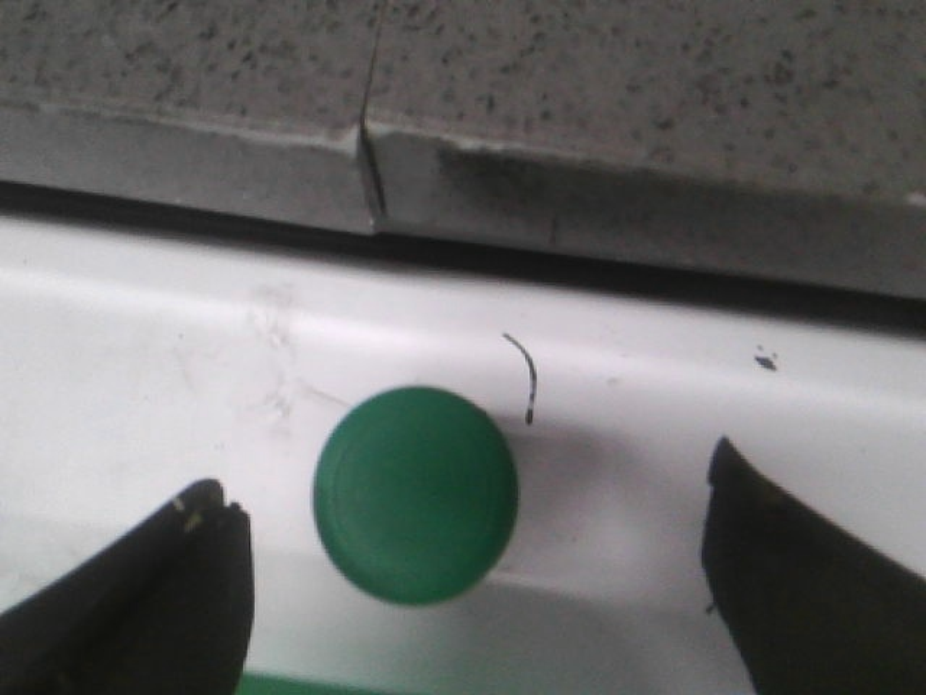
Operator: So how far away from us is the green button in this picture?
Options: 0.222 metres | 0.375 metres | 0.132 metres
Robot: 0.132 metres
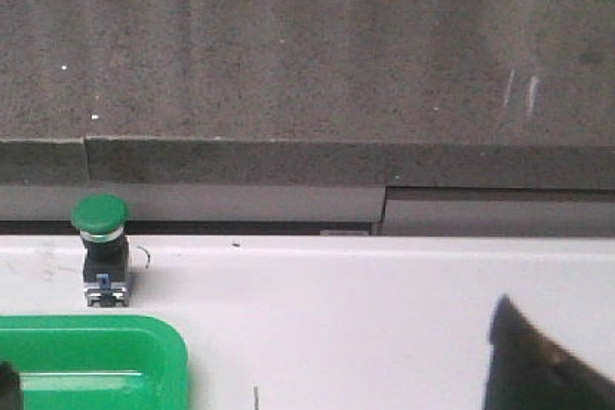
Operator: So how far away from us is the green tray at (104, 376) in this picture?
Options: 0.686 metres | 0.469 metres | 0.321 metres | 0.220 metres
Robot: 0.469 metres
